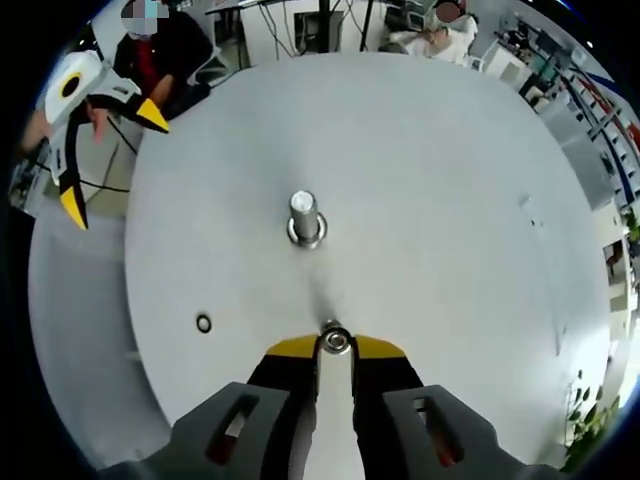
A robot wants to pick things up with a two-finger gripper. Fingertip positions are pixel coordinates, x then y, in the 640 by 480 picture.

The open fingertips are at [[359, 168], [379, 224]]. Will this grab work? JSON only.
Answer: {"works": false, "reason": "misses"}

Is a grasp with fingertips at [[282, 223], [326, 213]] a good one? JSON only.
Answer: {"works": true}

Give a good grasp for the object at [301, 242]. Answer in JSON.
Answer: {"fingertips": [[280, 242], [332, 203]]}

